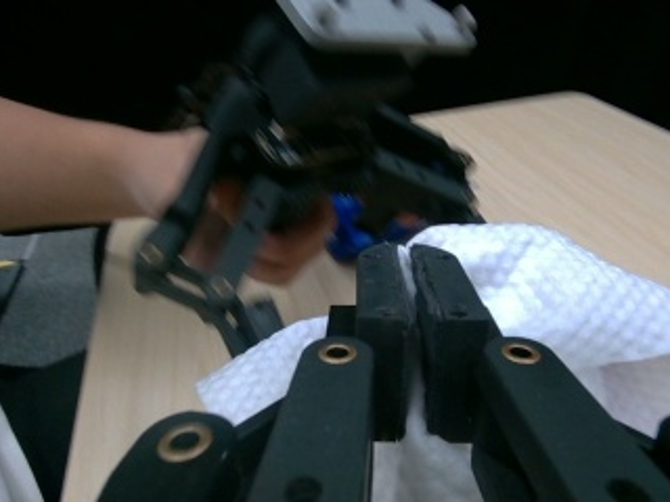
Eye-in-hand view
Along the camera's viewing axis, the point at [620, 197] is 0.398 m out.
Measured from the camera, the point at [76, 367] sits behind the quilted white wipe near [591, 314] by 0.280 m.
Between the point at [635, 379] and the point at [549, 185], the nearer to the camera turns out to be the point at [635, 379].
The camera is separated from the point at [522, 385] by 0.060 m.
